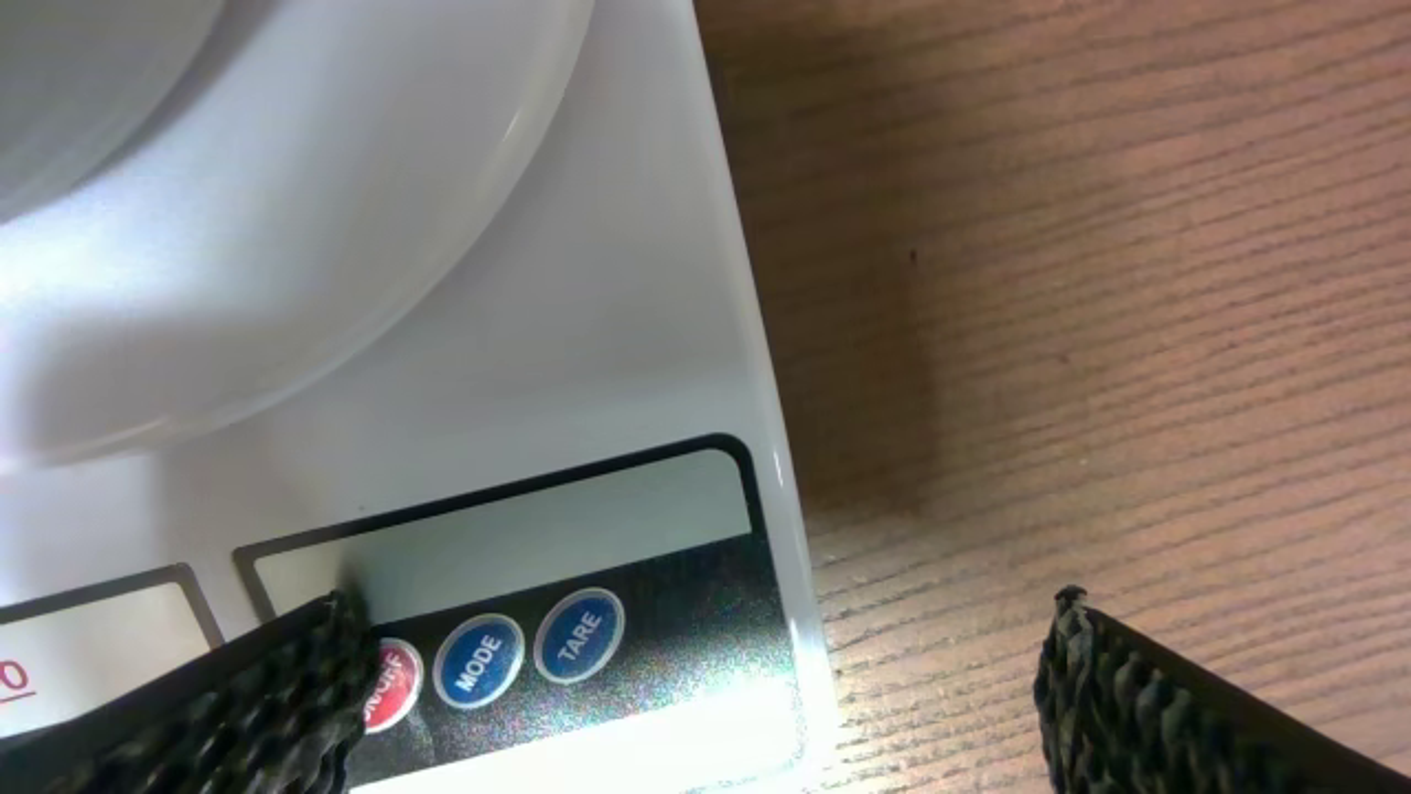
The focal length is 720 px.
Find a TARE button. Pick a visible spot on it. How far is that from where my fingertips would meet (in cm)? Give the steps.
Where the fingertips would meet: at (705, 651), depth: about 9.5 cm
TARE button: at (578, 636), depth: about 9.9 cm
Ahead = object depth - fingertip depth = 9.9 - 9.5 = 0.4 cm
Right of the fingertips: about -1.8 cm
Down from the fingertips: about -0.1 cm
Total distance = sqrt(ahead^2 + right^2 + down^2) = sqrt(0.4^2 + (-1.8)^2 + (-0.1)^2) = 1.8 cm
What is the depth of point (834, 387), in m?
0.120
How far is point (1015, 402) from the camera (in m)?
0.123
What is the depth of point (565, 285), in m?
0.090
